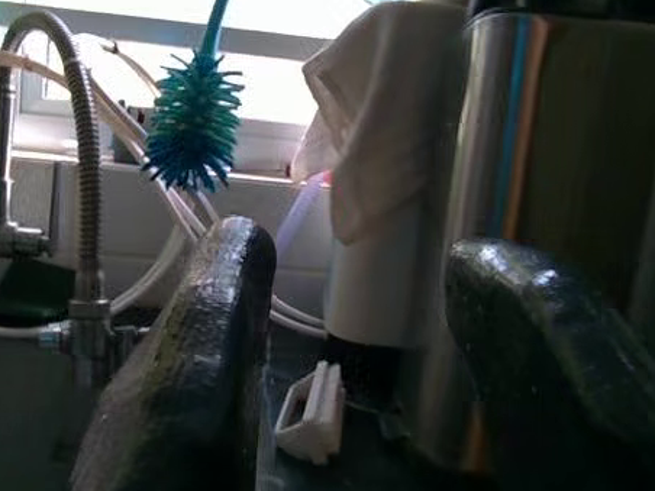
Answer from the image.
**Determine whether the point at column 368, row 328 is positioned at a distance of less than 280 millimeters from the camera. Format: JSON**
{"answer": false}

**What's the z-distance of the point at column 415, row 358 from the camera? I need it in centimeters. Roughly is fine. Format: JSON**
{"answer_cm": 36}

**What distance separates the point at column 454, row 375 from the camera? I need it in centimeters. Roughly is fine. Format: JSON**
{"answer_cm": 32}

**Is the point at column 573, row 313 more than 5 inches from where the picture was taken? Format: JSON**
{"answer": false}

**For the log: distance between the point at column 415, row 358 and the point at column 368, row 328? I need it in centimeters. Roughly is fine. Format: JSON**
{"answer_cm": 6}

